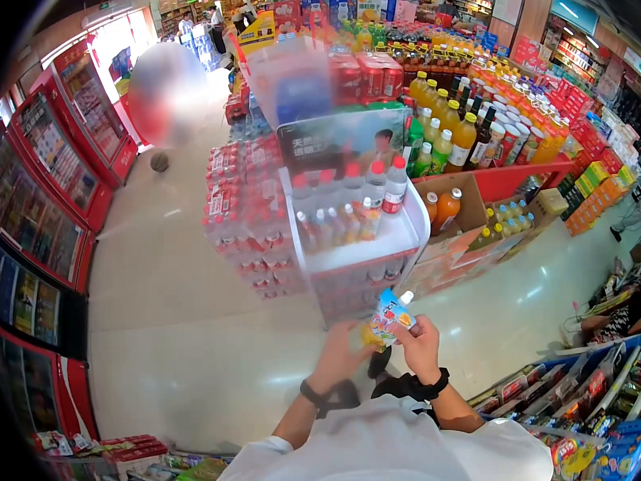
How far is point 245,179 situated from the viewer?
0.971 metres

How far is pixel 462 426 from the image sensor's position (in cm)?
29.2

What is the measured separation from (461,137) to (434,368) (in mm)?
704

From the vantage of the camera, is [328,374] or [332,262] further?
[332,262]

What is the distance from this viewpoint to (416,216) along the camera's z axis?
653 millimetres

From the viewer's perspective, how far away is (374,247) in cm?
72.7

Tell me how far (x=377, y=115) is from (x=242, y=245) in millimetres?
723

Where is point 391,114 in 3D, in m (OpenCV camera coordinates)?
(0.159, -0.292, 0.499)

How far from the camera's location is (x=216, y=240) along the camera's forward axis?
3.025 feet

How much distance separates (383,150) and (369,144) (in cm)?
5.3

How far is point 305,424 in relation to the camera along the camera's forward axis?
381mm

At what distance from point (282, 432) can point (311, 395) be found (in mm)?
103

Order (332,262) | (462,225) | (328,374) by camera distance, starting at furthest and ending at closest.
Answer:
1. (462,225)
2. (332,262)
3. (328,374)

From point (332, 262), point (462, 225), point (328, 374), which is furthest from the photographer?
point (462, 225)

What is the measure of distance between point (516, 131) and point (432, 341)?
880 millimetres

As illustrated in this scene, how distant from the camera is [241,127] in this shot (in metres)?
1.514

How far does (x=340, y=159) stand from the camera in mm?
570

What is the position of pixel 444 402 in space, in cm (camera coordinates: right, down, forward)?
(21.0, 28.8, 32.4)

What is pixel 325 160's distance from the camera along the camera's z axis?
0.569 metres

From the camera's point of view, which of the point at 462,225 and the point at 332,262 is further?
the point at 462,225

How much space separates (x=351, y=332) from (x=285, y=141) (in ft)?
1.402

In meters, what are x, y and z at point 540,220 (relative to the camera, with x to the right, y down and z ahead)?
(1.280, -0.123, 1.006)
